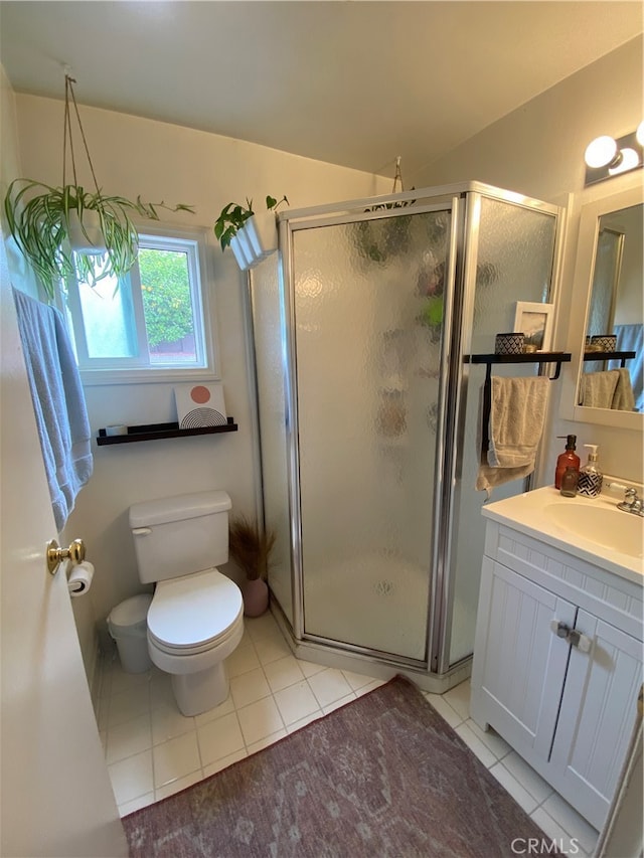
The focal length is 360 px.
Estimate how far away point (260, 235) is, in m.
1.413
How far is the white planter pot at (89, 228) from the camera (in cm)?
123.6
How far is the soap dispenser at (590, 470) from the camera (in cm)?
133.5
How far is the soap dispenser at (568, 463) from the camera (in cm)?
137.4
